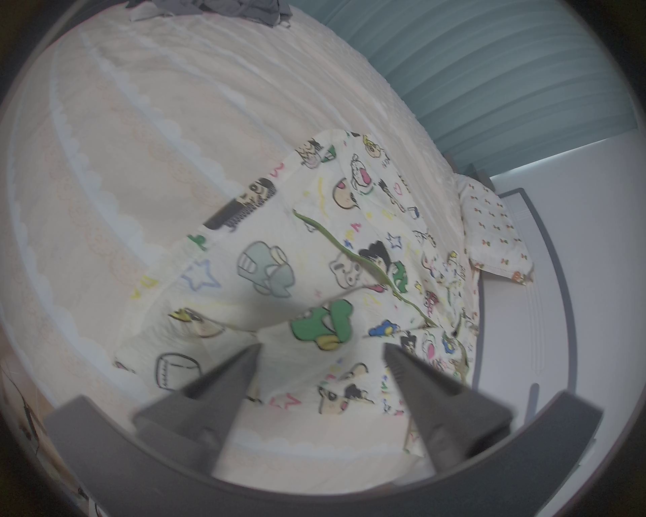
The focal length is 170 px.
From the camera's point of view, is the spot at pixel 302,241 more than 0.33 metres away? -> no
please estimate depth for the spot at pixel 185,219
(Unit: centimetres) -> about 10 centimetres
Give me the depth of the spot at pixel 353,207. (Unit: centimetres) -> about 18 centimetres
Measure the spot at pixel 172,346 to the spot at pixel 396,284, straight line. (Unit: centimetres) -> about 22 centimetres
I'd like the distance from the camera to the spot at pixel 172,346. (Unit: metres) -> about 0.08 metres
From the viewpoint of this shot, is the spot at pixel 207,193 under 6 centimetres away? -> no
